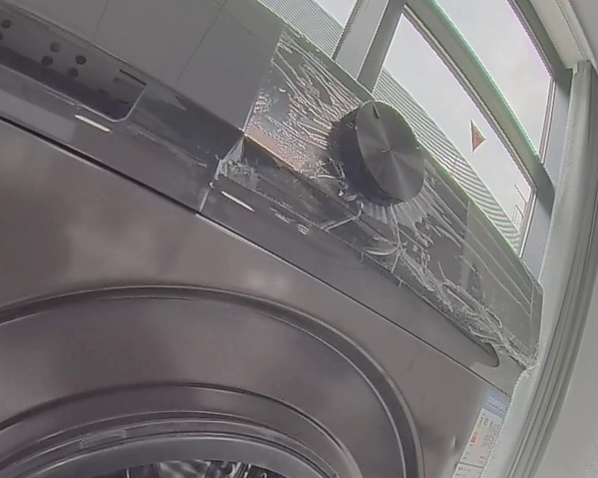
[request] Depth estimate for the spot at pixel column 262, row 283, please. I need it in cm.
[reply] 19.3 centimetres
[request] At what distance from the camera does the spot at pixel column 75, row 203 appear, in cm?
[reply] 14.5 centimetres
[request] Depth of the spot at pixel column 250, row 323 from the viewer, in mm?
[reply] 197 millimetres
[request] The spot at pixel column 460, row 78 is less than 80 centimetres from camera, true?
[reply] No
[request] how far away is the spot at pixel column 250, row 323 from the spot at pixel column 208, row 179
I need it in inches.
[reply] 2.9 inches
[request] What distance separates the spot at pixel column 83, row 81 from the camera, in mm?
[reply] 145 millimetres
